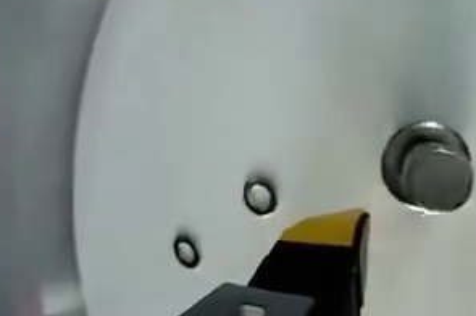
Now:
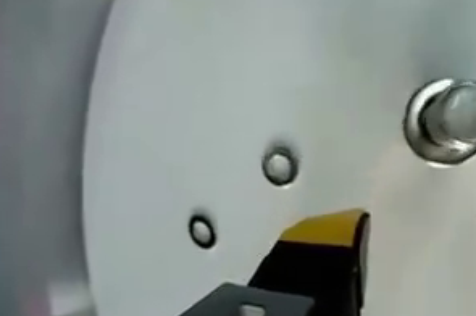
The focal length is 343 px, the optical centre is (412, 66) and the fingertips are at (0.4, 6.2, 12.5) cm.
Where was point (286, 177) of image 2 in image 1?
[266, 207]
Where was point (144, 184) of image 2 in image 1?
[132, 201]
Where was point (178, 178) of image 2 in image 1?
[163, 198]
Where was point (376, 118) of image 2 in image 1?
[359, 149]
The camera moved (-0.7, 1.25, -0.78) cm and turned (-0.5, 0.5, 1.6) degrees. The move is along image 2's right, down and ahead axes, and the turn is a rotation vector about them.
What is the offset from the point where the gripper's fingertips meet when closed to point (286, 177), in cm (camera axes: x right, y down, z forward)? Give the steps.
Match in image 1: (266, 207)
Lens distortion: too large to triangulate
Depth ≈ 14.6 cm
Right of the camera ≈ -5.9 cm
Down from the camera ≈ 5.2 cm
From the fingertips = (right, down, depth) - fingertips = (-5.9, 5.2, 14.6) - (0.4, 6.2, 12.5) = (-6.3, -1.0, 2.1) cm
Between the fingers? no
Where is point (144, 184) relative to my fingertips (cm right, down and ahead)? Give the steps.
Match in image 1: (132, 201)
Lens distortion: too large to triangulate
Depth ≈ 14.3 cm
Right of the camera ≈ -15.3 cm
Down from the camera ≈ 6.7 cm
From the fingertips = (right, down, depth) - fingertips = (-15.3, 6.7, 14.3) - (0.4, 6.2, 12.5) = (-15.7, 0.5, 1.8) cm
Between the fingers? no
